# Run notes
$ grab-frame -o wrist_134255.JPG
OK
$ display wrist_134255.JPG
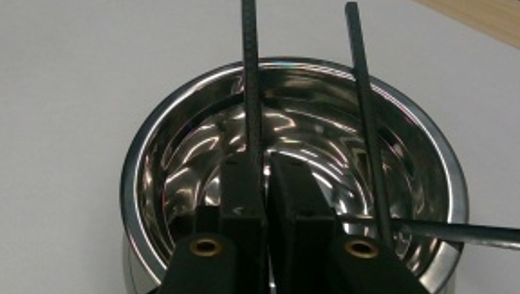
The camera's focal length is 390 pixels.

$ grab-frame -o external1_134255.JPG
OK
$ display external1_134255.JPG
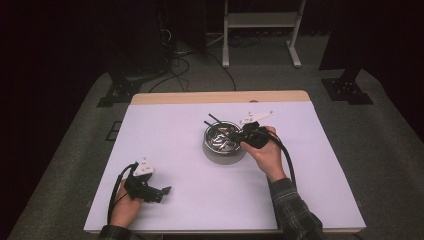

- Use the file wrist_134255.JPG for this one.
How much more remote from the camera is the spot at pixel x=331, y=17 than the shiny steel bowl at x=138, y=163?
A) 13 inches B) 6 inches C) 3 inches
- B) 6 inches
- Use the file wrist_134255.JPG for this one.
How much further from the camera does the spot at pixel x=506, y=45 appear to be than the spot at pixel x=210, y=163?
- 4 inches.
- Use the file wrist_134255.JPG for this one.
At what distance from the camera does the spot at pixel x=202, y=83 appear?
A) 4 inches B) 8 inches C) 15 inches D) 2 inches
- B) 8 inches
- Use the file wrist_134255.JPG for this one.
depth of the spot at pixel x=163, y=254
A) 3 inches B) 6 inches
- B) 6 inches
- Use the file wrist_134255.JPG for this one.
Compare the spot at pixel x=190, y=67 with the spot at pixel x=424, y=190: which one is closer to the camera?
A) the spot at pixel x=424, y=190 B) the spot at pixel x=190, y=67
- A) the spot at pixel x=424, y=190
